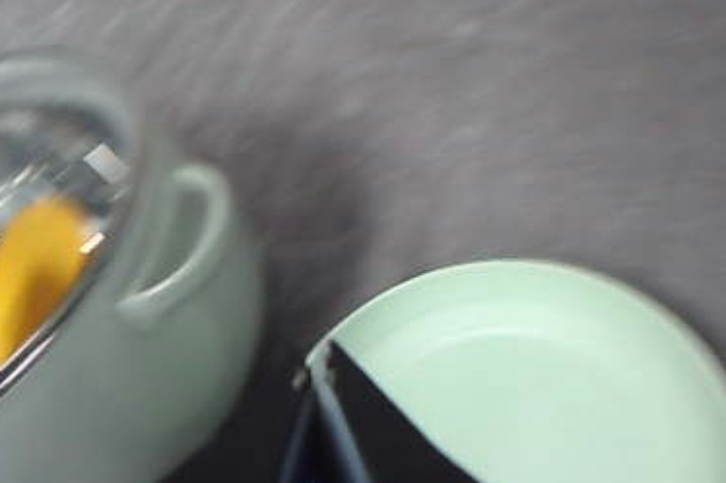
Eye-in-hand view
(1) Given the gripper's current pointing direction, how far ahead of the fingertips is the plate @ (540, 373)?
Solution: 21.3 cm from the fingertips.
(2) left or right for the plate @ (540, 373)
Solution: Right, judging by the image.
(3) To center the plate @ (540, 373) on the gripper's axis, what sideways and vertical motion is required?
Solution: The gripper should go 9.8 cm to the right and 13.8 cm down.
